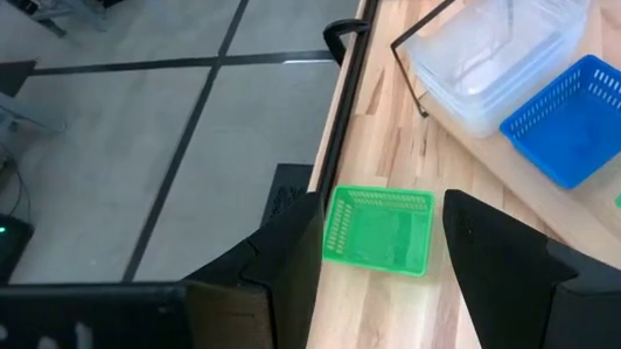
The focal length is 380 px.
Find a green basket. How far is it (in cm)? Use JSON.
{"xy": [379, 225], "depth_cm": 58.1}
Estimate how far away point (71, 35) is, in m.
3.25
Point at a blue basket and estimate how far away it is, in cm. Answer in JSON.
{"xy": [594, 109], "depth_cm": 49.0}
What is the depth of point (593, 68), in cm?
46.0
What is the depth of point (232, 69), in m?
2.27
